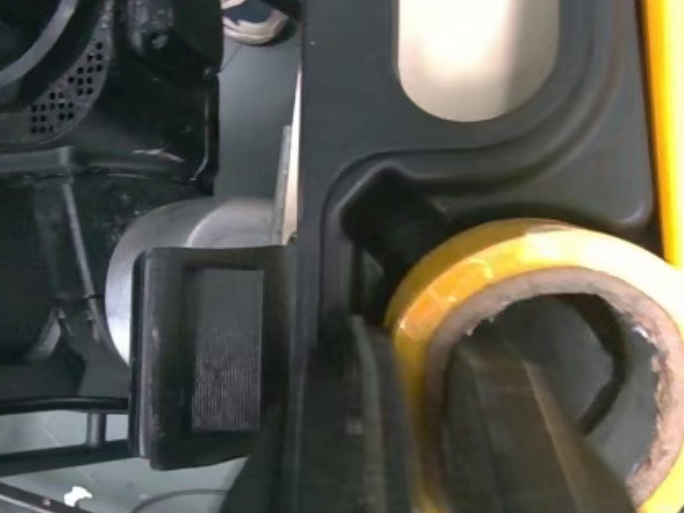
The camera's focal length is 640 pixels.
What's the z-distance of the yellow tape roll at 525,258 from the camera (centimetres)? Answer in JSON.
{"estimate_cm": 8.5}

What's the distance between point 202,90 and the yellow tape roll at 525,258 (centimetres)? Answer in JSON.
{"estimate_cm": 23.5}

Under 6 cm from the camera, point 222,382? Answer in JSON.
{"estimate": false}

